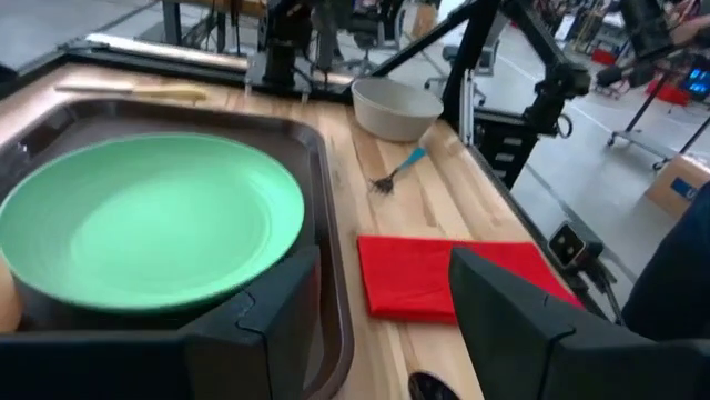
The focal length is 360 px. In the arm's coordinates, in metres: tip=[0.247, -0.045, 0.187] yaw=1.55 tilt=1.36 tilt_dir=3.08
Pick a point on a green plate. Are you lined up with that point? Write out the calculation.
Green plate: pixel (149, 221)
Spot straight below the gripper: below the picture
Offset right in the picture ~ -0.197 m
Offset up in the picture ~ 0.216 m
Picture right, in the arm's axes = (cos(yaw), sin(yaw)) = (cos(1.55), sin(1.55)) = (0.021, 1.000)
Picture up, in the arm's axes = (-sin(yaw), cos(yaw)) = (-1.000, 0.021)
Move = offset right * picture right + offset up * picture up = -0.197 * (0.021, 1.000) + 0.216 * (-1.000, 0.021) = (-0.220, -0.192) m
New position = tip + move = (0.247, -0.045) + (-0.220, -0.192) = (0.027, -0.237) m
Distance to move = sqrt((-0.220)**2 + (-0.192)**2) = 0.292 m
Lined up (within 0.02 m)? 0.292 >= 0.02, so no
